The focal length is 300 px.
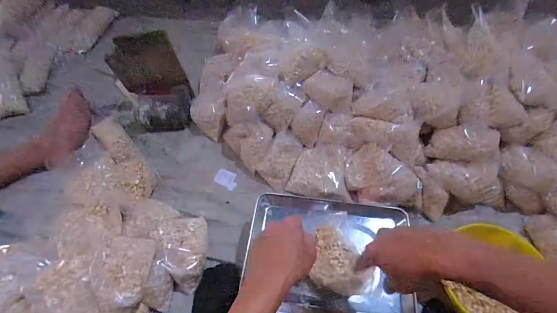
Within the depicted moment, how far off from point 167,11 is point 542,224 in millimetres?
1343

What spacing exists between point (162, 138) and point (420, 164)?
2.300 feet

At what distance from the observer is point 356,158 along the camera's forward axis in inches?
28.89

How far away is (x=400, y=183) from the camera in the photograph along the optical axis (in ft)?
2.278

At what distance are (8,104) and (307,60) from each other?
0.937 metres

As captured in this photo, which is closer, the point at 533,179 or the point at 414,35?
the point at 533,179

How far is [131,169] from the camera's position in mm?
733

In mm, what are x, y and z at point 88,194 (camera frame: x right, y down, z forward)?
(-448, 90, 699)

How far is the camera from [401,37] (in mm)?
814

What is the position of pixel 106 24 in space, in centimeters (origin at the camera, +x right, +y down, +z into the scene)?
(-64.5, -49.4, 111.2)

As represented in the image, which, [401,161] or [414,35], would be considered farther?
[414,35]

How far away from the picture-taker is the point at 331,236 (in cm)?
54.5

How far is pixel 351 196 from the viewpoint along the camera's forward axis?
734 millimetres

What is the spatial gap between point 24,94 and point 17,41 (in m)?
0.200

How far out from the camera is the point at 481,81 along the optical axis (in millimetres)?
641

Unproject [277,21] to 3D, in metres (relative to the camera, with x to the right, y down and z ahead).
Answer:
(-0.003, -0.396, 0.869)

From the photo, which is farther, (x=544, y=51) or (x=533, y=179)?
(x=544, y=51)

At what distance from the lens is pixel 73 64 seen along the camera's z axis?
41.05 inches

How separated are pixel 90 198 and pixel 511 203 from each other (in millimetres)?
989

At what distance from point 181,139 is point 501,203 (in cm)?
84.7

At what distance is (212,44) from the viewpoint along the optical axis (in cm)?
121.3
